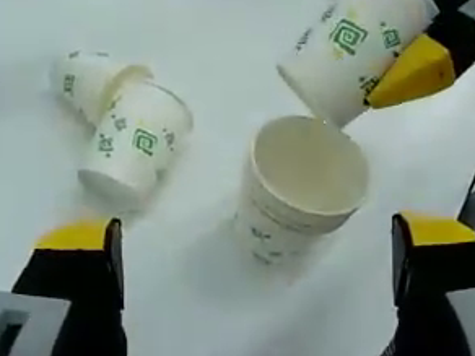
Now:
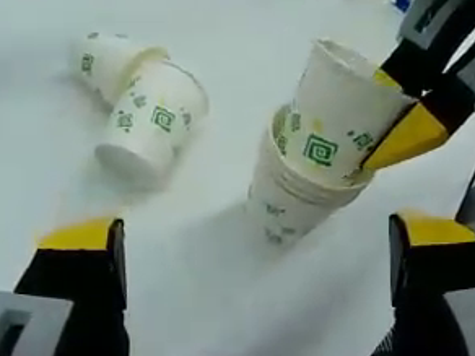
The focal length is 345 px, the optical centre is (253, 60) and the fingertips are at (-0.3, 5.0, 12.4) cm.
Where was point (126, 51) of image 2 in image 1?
[107, 70]
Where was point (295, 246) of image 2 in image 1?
[284, 266]
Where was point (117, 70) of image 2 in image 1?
[98, 91]
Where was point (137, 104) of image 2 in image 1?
[118, 127]
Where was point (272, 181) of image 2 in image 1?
[255, 208]
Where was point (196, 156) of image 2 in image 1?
[181, 176]
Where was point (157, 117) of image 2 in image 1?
[138, 140]
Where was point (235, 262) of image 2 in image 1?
[223, 285]
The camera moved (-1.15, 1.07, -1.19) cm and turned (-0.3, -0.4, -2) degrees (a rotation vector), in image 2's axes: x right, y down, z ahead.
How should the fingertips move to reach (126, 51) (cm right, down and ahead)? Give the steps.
Match in image 1: (107, 70)
Lens distortion: too large to triangulate
Depth by eye ~ 27.7 cm
Right of the camera ~ -10.8 cm
Down from the camera ~ -0.8 cm
From the fingertips = (right, down, depth) - fingertips = (-10.8, -0.8, 27.7) - (-0.3, 5.0, 12.4) = (-10.5, -5.8, 15.3) cm
Is that point where the fingertips would close? no
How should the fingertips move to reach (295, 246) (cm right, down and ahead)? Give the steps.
Match in image 1: (284, 266)
Lens distortion: too large to triangulate
Depth by eye ~ 24.3 cm
Right of the camera ~ 3.3 cm
Down from the camera ~ 14.7 cm
From the fingertips = (right, down, depth) - fingertips = (3.3, 14.7, 24.3) - (-0.3, 5.0, 12.4) = (3.6, 9.7, 11.9) cm
Is that point where the fingertips would close? no
